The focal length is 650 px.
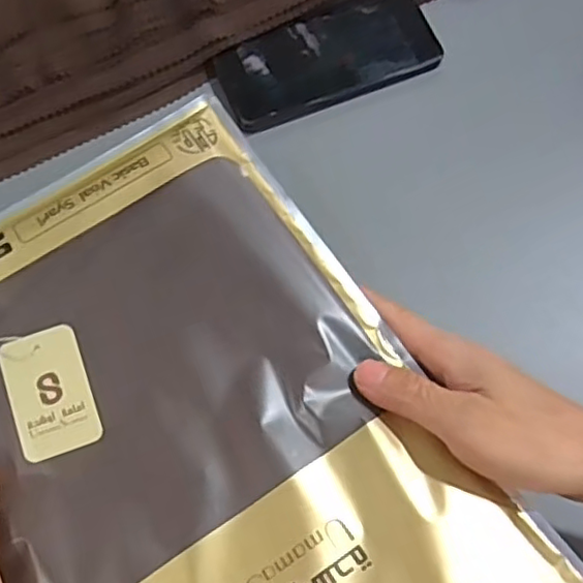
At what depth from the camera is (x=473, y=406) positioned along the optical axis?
0.295 meters

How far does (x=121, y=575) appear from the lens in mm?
292

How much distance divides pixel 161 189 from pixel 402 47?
253 millimetres

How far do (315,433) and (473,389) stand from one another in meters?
0.078

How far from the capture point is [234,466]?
31.4 centimetres

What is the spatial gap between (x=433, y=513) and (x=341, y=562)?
50mm

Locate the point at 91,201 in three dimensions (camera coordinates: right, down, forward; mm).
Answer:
(-109, -49, 354)

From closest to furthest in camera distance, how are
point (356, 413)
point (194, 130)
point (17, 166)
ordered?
point (356, 413), point (194, 130), point (17, 166)

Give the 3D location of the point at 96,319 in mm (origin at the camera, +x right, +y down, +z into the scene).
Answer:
(-103, 15, 338)

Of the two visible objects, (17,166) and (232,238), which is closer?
(232,238)

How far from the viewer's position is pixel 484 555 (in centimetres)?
29.8

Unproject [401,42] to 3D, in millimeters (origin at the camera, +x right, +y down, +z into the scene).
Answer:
(83, -189, 515)

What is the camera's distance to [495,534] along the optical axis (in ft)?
0.990

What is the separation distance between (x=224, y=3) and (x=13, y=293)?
29.1 cm

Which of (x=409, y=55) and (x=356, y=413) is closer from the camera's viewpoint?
(x=356, y=413)

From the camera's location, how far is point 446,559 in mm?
297

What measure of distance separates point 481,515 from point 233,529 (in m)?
0.117

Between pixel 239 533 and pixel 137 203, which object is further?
pixel 137 203

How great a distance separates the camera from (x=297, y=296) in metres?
0.347

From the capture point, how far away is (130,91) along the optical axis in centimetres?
50.0

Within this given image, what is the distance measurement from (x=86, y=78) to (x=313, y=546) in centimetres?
37.6

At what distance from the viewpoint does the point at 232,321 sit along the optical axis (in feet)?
1.118

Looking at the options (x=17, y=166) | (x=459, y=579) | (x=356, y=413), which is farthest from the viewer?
(x=17, y=166)
